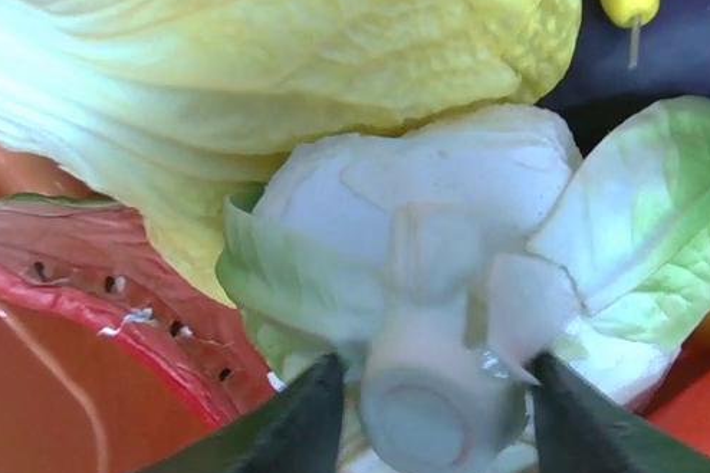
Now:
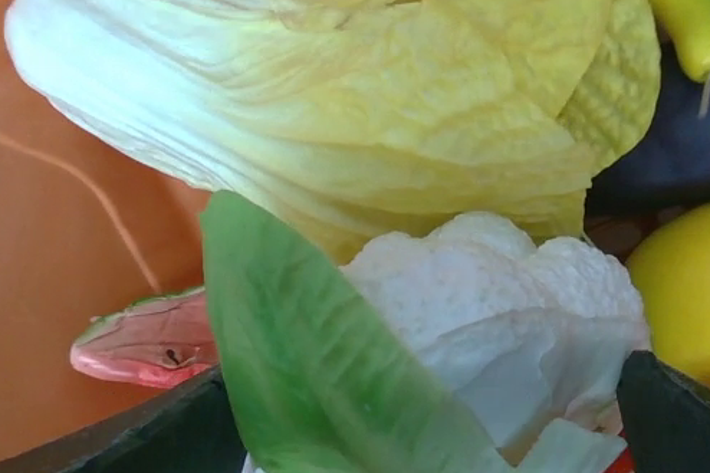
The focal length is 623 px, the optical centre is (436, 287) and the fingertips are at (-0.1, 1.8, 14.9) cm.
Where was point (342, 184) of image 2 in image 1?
[236, 139]
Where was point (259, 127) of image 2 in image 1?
[110, 68]
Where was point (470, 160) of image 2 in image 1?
[400, 101]
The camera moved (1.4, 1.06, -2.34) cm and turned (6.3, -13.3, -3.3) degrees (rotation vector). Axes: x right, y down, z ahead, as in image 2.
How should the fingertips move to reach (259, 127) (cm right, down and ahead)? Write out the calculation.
Same point in image 1: (110, 68)
Lens distortion: small
With the camera's turn undone = (110, 68) rotated by (-6.3, 13.3, 3.3) degrees = (293, 145)
Disparity in x = 293 - 259 = 34 px
Pixels from centre = 293 - 436 = -143 px
Depth = (focal length × move right - pixels from centre × move ahead) / disparity = (623 × 1.4 - (-143) × (-2.34)) / 34 = (872.2 - 334.62) / 34 = 537.58 / 34 = 15.8 cm
Right of the camera = (x - centre x) × depth / focal length = (259 - 436) × 15.8 / 623 = -4.5 cm
Down from the camera = (y - centre y) × depth / focal length = (127 - 287) × 15.8 / 623 = -4.1 cm
From the fingertips = (right, down, depth) - fingertips = (-4.5, -4.1, 15.8) - (-0.1, 1.8, 14.9) = (-4.4, -5.9, 0.9) cm
Would the fingertips close on that exact spot? no
